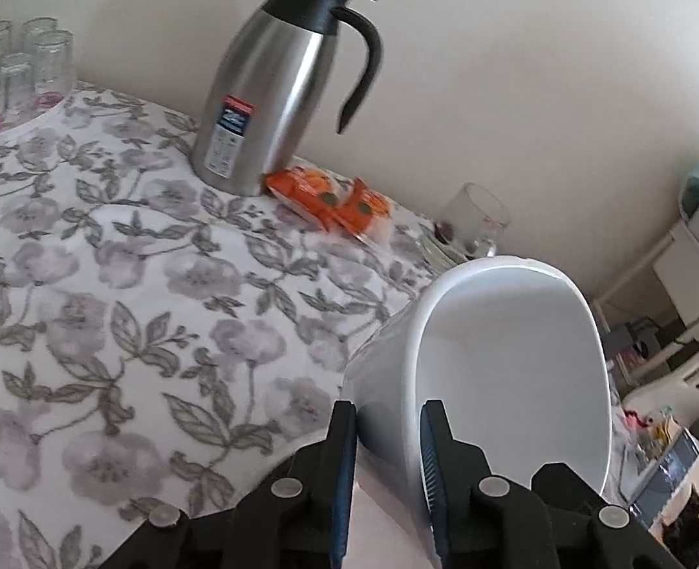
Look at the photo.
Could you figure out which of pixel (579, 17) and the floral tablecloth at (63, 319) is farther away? pixel (579, 17)
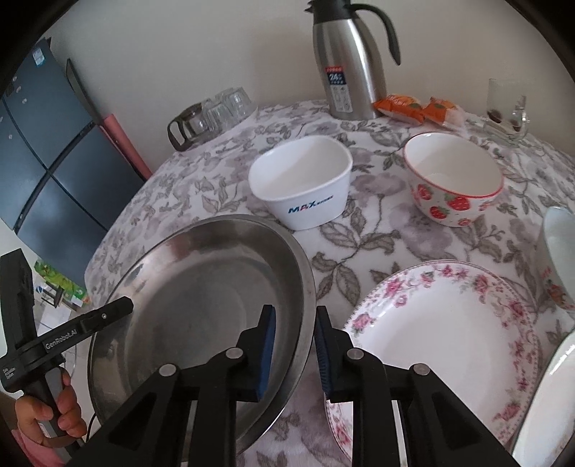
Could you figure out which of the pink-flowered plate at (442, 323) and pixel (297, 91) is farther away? pixel (297, 91)
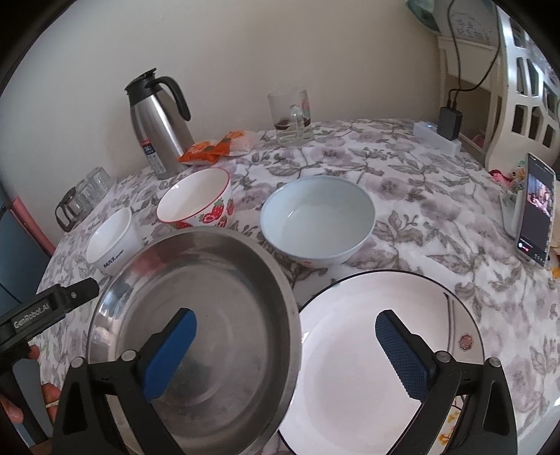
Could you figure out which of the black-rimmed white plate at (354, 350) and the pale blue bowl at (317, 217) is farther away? the pale blue bowl
